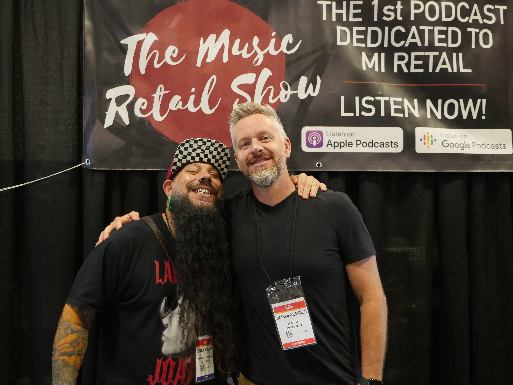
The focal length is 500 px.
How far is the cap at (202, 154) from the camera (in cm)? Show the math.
Opposite edges: (172, 159), (230, 159)
Actual span ≈ 18.2 cm
Apparent span = 230 - 172 = 58 px
Depth = focal length · actual span / apparent span = 500 · 18.2 / 58 = 156.9 cm
